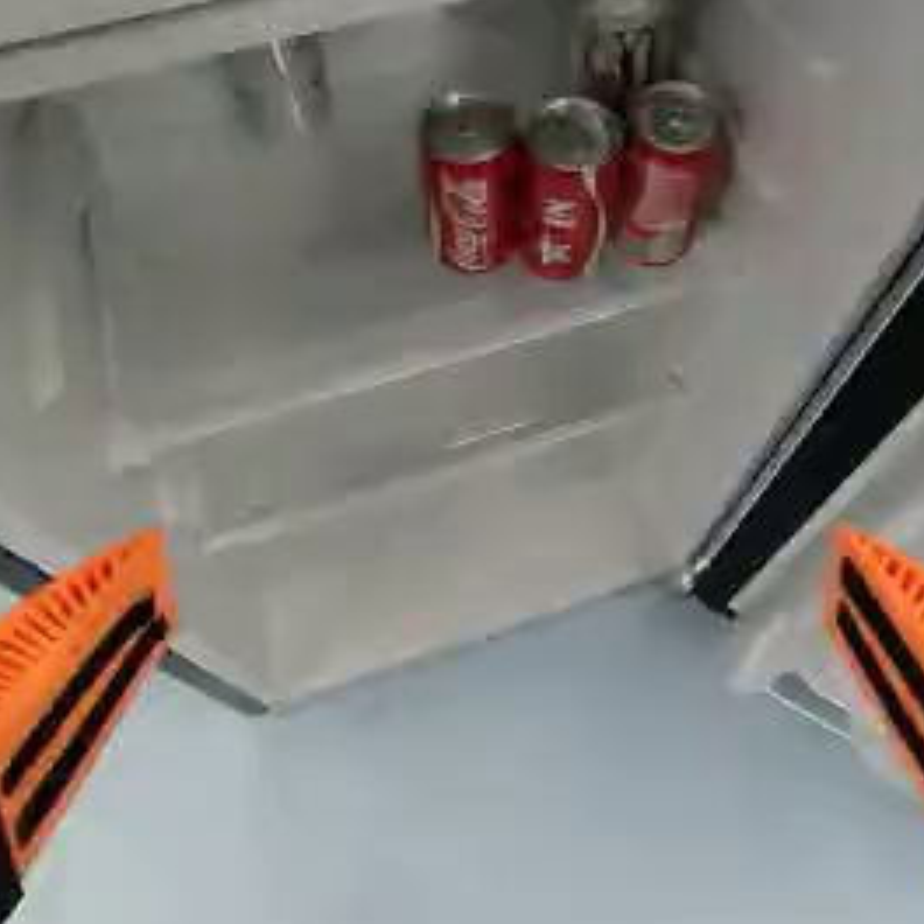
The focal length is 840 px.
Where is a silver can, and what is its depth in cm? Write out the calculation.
Pixel: (624, 19)
Endpoints: (575, 38), (673, 38)
Apparent span = 673 - 575 = 98 px
Real span ≈ 5.4 cm
Distance from the camera = focal length × real span / apparent span = 840 × 5.4 / 98 = 46.3 cm
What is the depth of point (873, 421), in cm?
46.6
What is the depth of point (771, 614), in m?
0.670
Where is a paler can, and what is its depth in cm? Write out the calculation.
Pixel: (572, 208)
Endpoints: (570, 278), (575, 100)
Apparent span = √((575 - 570)² + (278 - 100)²) = 178 px
Real span ≈ 9.8 cm
Distance from the camera = focal length × real span / apparent span = 840 × 9.8 / 178 = 46.2 cm
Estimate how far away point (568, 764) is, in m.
0.735
